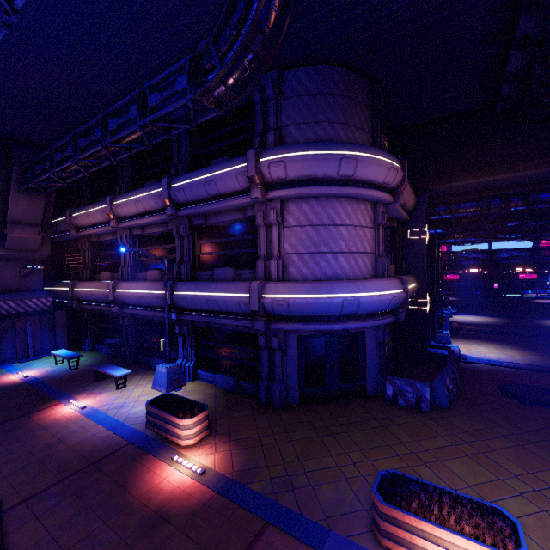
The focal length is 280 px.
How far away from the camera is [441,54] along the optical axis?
984 cm

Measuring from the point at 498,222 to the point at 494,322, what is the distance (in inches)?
494

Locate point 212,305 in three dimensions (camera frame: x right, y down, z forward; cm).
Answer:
(-249, 122, 1098)

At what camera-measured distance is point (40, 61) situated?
32.0ft

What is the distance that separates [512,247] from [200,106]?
4899 centimetres

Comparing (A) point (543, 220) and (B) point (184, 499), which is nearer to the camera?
(B) point (184, 499)

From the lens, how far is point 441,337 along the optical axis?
56.1ft

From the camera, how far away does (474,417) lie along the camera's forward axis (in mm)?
9266

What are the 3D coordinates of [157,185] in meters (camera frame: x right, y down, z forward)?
(-5.44, -4.16, 12.75)

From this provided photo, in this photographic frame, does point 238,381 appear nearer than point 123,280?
Yes

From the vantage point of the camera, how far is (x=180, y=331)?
13.2m

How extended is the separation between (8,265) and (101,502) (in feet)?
56.4

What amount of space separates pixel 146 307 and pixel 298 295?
8930mm

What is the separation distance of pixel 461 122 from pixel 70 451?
67.9ft

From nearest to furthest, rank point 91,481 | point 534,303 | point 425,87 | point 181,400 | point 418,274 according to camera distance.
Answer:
1. point 91,481
2. point 181,400
3. point 425,87
4. point 418,274
5. point 534,303

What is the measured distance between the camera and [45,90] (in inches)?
444

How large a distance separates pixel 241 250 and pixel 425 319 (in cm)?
1067

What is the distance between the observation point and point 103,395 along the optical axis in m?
11.6

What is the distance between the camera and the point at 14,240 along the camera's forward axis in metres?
16.4

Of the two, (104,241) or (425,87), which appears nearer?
(425,87)

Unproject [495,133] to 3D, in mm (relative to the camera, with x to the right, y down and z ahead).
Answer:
(10408, -6675, 12984)

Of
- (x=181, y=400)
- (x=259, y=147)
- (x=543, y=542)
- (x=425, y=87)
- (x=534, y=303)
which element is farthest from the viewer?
(x=534, y=303)

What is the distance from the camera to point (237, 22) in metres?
7.14
